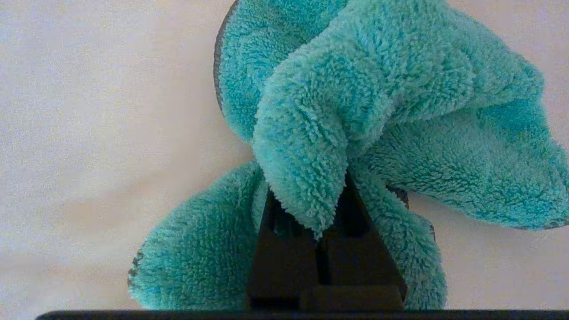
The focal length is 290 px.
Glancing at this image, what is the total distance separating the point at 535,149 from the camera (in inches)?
4.68

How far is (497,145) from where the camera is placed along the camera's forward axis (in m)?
0.119

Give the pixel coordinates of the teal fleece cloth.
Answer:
[378, 102]
